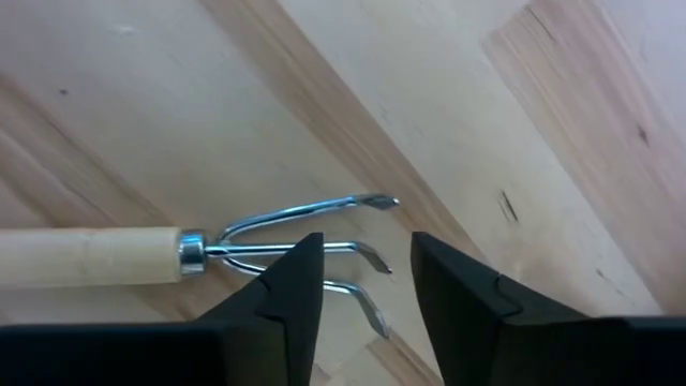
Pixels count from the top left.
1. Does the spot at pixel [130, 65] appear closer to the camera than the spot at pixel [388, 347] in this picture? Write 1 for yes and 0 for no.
1
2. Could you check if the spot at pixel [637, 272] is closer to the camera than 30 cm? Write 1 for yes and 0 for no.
1
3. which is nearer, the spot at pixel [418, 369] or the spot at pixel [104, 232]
the spot at pixel [104, 232]
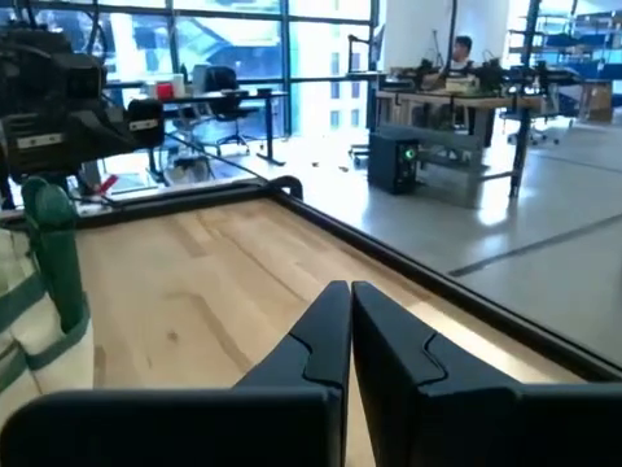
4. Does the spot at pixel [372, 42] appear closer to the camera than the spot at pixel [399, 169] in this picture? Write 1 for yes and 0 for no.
0
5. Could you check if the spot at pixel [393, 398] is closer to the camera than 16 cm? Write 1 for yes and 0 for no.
1
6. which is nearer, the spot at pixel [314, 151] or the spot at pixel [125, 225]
the spot at pixel [125, 225]
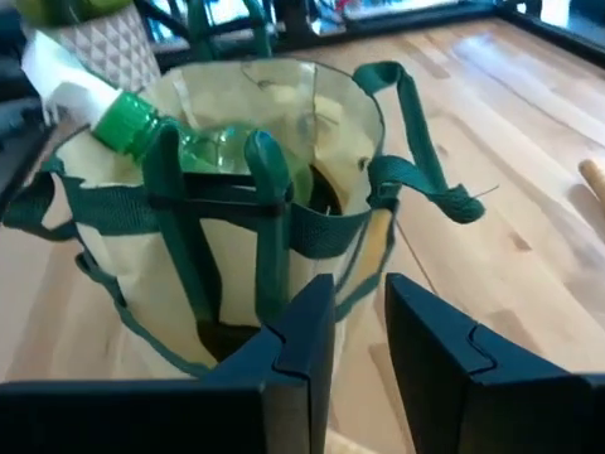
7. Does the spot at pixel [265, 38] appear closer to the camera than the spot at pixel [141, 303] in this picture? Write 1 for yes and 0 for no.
0
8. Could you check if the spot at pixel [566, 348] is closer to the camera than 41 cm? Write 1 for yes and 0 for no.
1
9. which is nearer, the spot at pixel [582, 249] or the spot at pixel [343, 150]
the spot at pixel [343, 150]
